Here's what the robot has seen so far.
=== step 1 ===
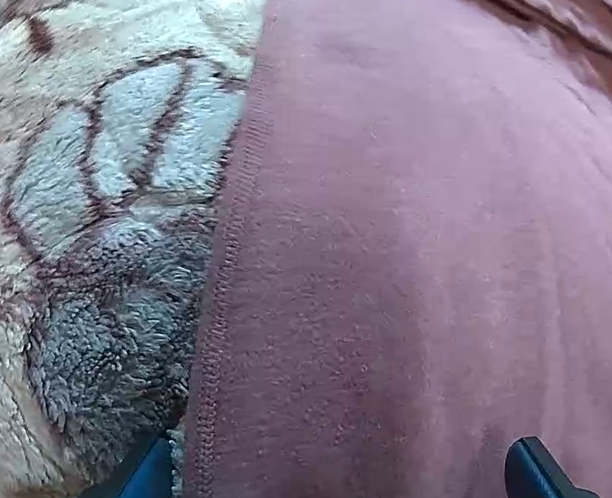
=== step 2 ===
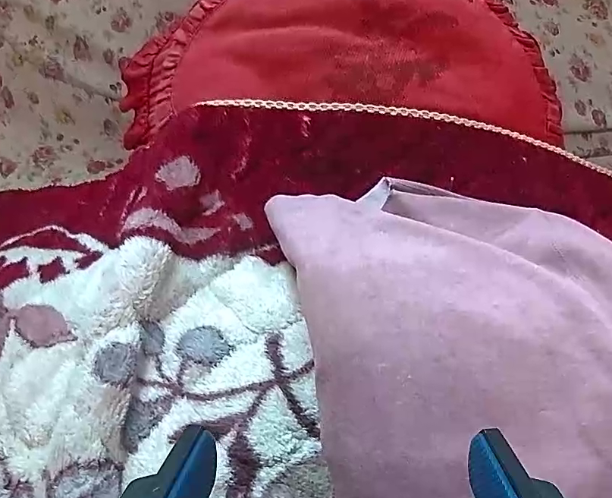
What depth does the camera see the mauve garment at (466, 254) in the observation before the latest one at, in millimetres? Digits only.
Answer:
126
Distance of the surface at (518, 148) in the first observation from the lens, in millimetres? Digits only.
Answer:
164
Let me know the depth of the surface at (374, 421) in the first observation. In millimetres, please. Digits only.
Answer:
100
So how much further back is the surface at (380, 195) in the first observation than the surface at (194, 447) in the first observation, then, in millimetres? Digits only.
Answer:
31
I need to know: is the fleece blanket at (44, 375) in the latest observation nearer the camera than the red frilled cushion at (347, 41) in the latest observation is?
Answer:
Yes.
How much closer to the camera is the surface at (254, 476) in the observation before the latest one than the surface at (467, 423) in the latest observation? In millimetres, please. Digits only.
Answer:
62
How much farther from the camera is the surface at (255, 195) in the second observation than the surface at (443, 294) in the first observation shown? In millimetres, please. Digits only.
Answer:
192
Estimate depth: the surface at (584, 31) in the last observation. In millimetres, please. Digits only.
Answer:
448
